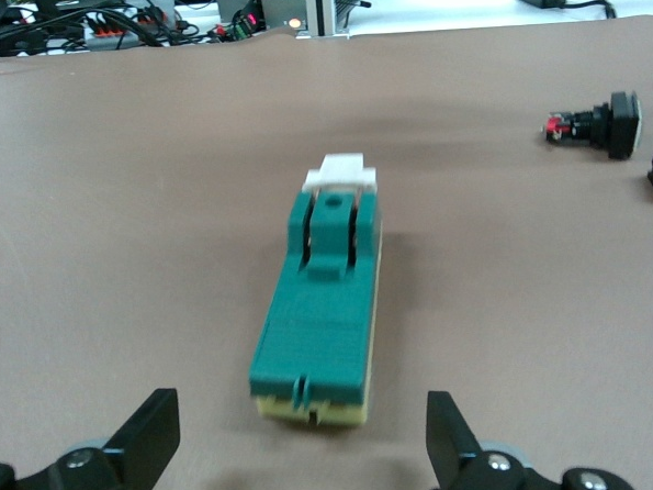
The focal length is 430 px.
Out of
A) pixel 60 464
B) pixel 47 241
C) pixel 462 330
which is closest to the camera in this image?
pixel 60 464

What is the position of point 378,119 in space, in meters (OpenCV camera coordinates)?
(0.049, -0.119, 0.404)

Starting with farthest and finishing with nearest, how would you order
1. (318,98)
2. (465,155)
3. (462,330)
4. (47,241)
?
(318,98), (465,155), (47,241), (462,330)

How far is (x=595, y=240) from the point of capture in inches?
9.66

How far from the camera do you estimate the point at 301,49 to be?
615 mm

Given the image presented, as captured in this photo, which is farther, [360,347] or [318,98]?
[318,98]

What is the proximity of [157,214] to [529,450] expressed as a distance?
0.26 meters

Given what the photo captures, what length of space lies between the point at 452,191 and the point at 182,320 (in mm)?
195

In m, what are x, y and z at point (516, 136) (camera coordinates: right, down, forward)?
(0.159, -0.090, 0.355)

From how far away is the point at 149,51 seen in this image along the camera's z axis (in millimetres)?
687

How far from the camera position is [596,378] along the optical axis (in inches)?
6.93

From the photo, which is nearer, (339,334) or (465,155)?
(339,334)

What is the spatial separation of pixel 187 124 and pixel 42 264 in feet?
0.70

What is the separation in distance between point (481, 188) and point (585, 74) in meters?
0.27

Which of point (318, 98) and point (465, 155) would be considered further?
point (318, 98)

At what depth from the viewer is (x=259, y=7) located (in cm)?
73.1

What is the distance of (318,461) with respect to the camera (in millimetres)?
158

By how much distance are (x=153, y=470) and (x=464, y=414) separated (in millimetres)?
116

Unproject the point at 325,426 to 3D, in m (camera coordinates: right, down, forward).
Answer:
(0.000, 0.073, 0.169)

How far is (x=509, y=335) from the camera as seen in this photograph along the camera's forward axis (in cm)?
19.7

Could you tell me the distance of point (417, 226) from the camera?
268 mm

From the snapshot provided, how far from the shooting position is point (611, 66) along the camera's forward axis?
467mm

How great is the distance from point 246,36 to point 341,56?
0.761 feet
